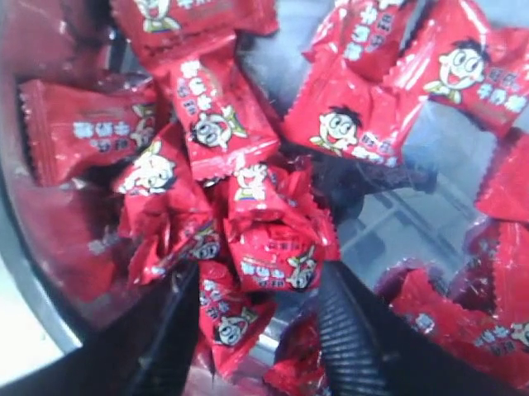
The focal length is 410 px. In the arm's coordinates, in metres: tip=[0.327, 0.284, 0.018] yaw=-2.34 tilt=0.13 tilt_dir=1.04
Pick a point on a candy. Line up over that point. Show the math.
Candy: at (79, 129)
Where the gripper would land: (266, 265)
Gap right in the image ≈ -0.049 m
Gap up in the image ≈ 0.045 m
Image right, in the arm's axes = (cos(yaw), sin(yaw)) = (cos(-2.34), sin(-2.34)) = (-0.696, -0.718)
Image up, in the arm's axes = (-sin(yaw), cos(yaw)) = (0.718, -0.696)
Move = gap right × image right + gap up × image up = -0.049 × (-0.696, -0.718) + 0.045 × (0.718, -0.696) = (0.066, 0.004) m
Target = tip + move = (0.327, 0.284) + (0.066, 0.004) = (0.393, 0.288) m
Length of the move = √(0.066² + 0.004²) = 0.066 m
Lined up already (within 0.02 m)? 0.066 ≥ 0.02, so no
